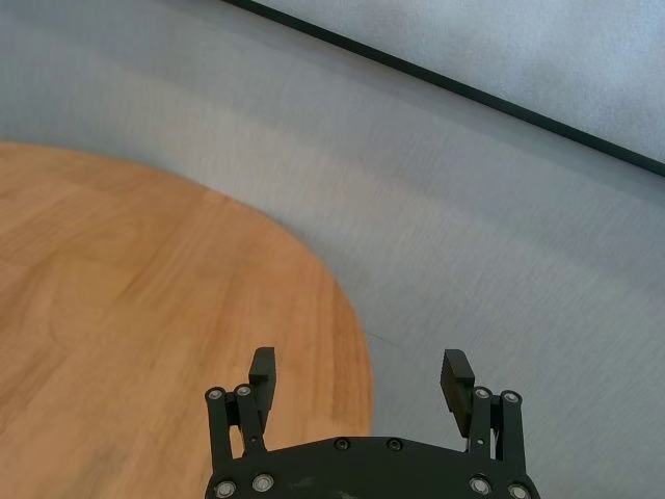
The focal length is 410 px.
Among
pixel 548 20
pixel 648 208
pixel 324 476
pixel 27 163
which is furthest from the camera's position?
pixel 27 163

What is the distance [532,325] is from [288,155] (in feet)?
1.33

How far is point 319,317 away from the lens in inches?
16.71

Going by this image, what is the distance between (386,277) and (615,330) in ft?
1.00

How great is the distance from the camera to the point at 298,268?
19.39 inches

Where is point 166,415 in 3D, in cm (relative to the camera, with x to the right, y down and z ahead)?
(-11.2, 11.0, 27.5)

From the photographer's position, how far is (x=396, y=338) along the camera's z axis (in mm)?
625

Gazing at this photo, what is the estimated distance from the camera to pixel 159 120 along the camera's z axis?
58.0cm

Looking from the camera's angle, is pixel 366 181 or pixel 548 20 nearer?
pixel 548 20

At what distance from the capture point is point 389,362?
2.124 ft

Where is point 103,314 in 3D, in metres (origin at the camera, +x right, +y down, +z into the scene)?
(-0.187, 0.051, 0.332)

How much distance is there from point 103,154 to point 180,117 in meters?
0.15

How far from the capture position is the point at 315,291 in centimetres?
46.3

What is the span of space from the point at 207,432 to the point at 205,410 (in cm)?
1.8

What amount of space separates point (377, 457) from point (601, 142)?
45.7cm

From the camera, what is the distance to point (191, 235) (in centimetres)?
47.7

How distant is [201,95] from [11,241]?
0.963 ft

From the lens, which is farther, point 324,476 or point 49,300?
point 49,300

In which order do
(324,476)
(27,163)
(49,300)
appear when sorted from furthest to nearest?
(27,163) > (49,300) > (324,476)

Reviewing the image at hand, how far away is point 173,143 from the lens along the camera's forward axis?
58.9 centimetres

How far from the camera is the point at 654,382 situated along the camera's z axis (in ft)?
1.78

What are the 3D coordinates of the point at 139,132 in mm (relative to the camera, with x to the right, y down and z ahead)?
(-282, -175, 596)
